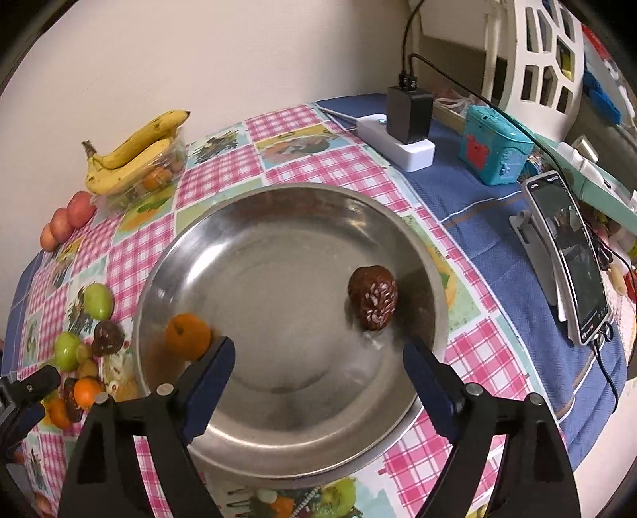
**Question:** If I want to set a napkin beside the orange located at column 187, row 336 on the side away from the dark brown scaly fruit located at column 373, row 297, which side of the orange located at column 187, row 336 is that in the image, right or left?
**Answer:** left

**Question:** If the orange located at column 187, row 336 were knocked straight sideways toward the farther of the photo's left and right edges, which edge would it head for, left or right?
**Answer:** right

